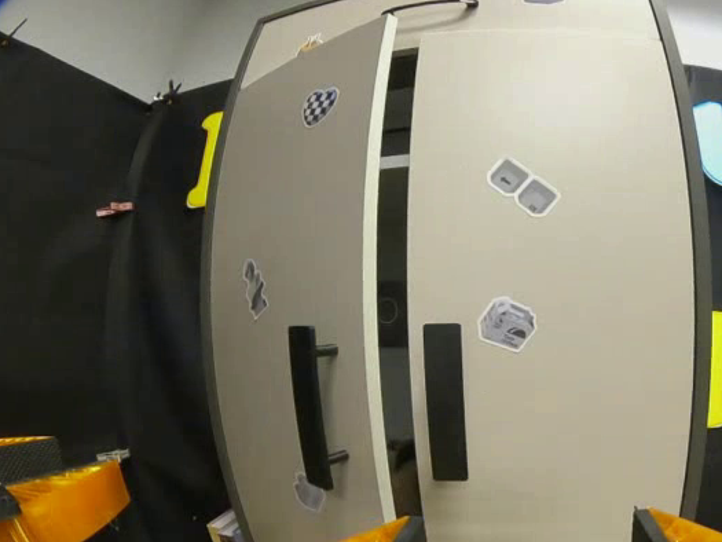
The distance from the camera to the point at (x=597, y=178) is 33.7 cm.
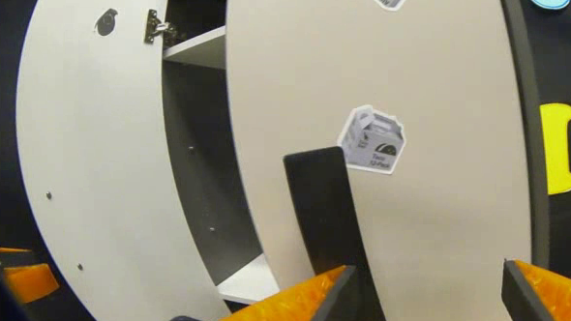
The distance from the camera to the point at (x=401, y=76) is 23.1 cm.
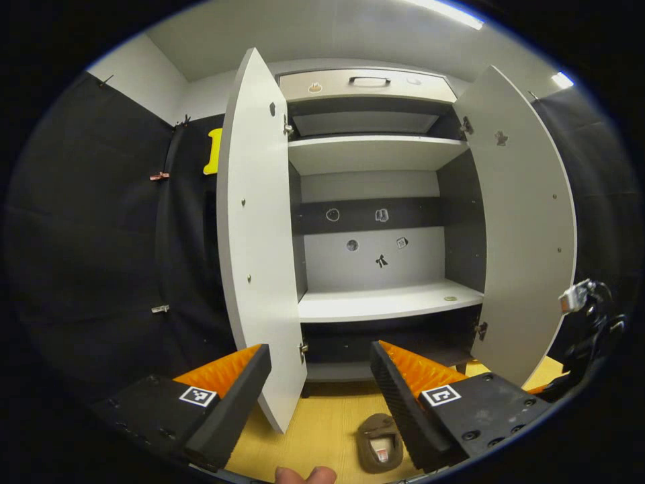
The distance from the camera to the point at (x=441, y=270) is 68.4 cm.
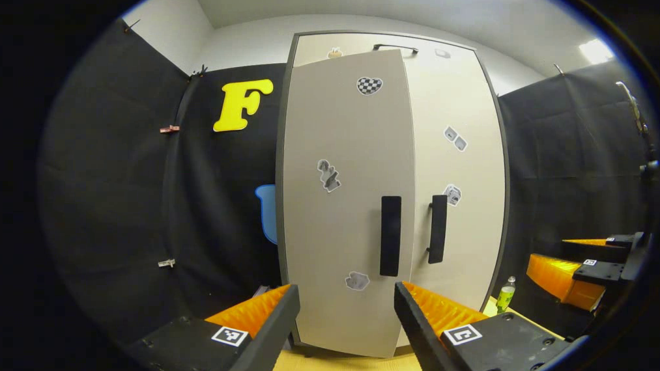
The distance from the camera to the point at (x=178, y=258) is 74.7 cm.
